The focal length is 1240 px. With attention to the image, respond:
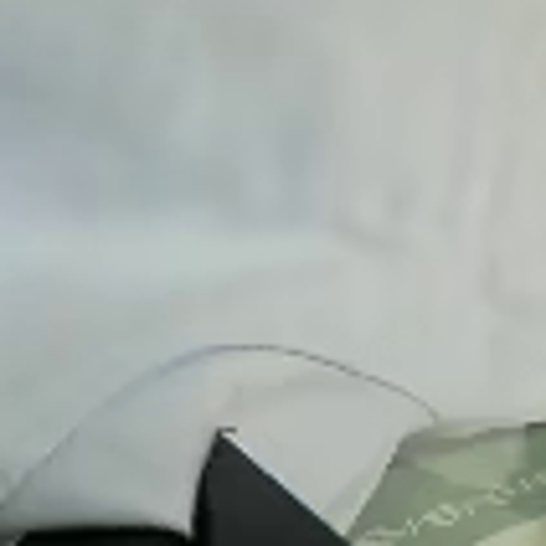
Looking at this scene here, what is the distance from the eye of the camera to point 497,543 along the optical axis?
1.488 ft

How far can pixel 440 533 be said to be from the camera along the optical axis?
416 mm

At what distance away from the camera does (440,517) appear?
1.351 ft

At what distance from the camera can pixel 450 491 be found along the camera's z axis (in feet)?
1.34
